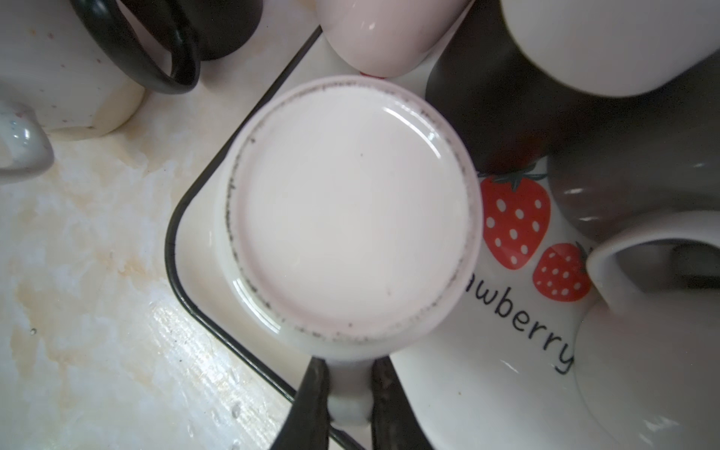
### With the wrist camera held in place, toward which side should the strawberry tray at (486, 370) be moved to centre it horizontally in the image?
Left.

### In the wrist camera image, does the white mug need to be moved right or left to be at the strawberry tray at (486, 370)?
Right.

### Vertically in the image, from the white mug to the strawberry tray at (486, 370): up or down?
Down.

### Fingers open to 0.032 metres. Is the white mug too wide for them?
Yes.

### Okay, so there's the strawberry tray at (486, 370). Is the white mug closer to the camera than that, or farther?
Closer.

